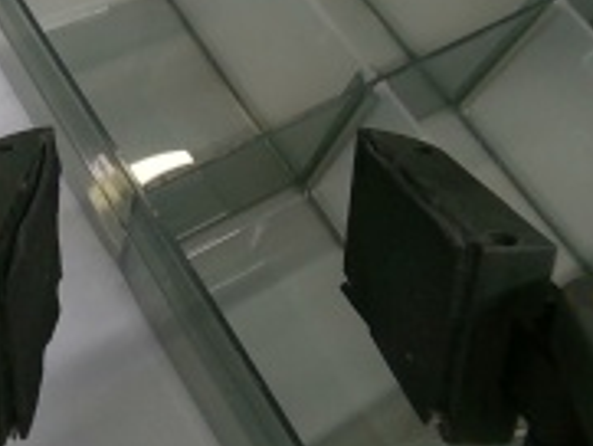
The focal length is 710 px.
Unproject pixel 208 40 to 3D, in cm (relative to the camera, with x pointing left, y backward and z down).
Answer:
(2.1, -16.8, -4.4)

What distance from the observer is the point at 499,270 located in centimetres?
8.1

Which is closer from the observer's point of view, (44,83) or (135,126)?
(44,83)

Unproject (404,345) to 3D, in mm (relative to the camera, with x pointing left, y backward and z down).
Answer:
(-13, -97, 16)

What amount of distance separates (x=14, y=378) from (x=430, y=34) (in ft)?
0.452

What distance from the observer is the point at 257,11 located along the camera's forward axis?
0.479 ft

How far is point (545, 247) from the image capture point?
0.082 m

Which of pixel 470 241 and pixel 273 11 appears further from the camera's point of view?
pixel 273 11

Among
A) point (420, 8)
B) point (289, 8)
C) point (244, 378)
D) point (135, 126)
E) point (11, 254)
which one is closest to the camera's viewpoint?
point (11, 254)

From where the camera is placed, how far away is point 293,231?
0.519ft

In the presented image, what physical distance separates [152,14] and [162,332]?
8.1 cm

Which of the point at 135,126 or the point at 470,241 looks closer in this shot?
the point at 470,241

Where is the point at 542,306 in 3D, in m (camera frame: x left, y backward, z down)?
(-0.026, -0.084, 0.009)

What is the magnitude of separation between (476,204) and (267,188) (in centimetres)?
6.7

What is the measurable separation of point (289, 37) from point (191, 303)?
64 mm

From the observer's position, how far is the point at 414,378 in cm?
9.5

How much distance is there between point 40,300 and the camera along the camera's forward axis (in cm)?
8.8

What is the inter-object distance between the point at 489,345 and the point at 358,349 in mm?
69

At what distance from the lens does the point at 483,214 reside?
87 mm

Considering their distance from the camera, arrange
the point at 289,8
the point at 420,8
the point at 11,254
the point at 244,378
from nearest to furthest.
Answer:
the point at 11,254
the point at 244,378
the point at 289,8
the point at 420,8

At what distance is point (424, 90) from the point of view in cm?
15.5

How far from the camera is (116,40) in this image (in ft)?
0.541

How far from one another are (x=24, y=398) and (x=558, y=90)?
4.96 inches
